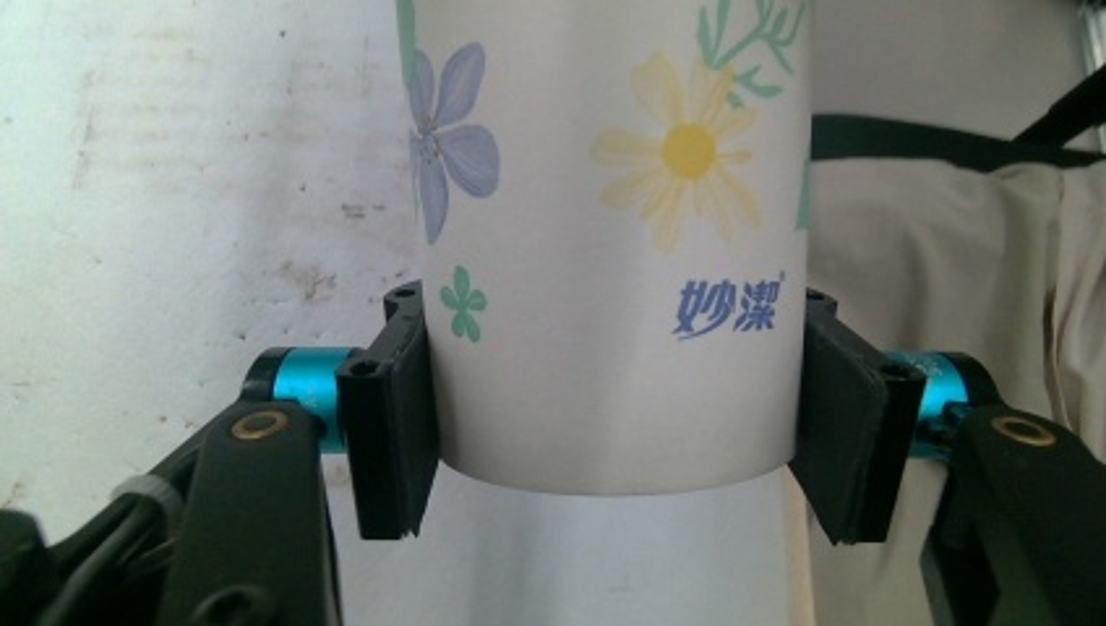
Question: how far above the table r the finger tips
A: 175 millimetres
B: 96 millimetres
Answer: B

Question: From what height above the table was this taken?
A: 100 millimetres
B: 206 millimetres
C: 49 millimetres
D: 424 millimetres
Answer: B

